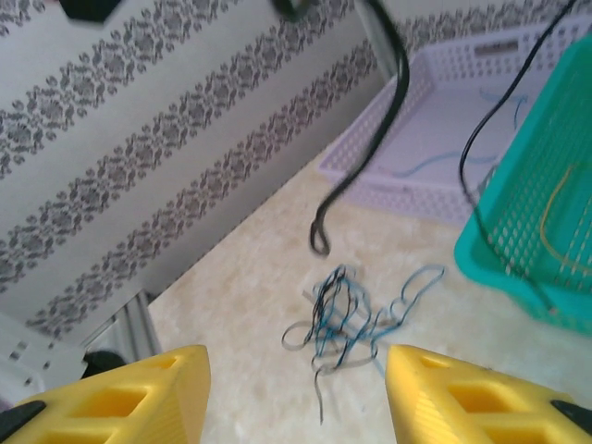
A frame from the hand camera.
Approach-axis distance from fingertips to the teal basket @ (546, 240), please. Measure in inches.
9.4 in

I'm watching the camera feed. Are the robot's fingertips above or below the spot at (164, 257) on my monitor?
below

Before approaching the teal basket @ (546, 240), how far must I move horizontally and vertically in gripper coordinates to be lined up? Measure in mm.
right 243 mm, down 93 mm

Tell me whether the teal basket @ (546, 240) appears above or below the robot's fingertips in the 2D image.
above

